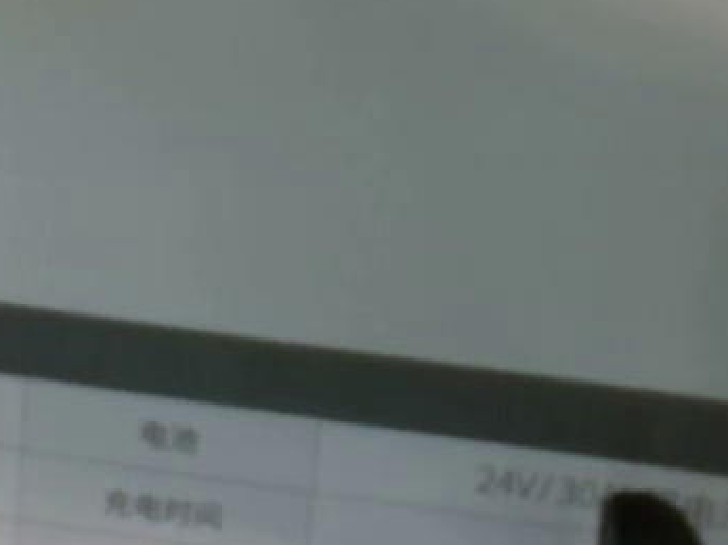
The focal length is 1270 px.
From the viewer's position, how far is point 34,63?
14.1 cm

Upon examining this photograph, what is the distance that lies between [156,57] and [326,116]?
20 mm

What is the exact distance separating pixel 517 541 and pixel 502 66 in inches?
2.04

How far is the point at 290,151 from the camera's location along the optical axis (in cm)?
13.7

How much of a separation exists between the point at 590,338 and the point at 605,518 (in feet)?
0.081

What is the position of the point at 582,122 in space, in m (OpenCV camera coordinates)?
(0.022, -0.015, 0.130)

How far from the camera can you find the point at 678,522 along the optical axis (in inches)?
4.28

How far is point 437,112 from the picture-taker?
0.132 metres

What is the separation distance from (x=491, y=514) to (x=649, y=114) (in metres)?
0.047

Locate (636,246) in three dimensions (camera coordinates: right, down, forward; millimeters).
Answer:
(28, -3, 131)

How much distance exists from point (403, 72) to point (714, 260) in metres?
0.037

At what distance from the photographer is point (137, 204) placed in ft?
0.464

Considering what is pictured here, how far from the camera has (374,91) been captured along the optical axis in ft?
0.438

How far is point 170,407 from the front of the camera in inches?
5.72

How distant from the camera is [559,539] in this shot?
0.456 feet

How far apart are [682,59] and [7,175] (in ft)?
0.245

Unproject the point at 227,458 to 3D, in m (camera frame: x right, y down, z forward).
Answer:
(-0.015, 0.021, 0.145)

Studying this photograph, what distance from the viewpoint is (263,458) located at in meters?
0.144
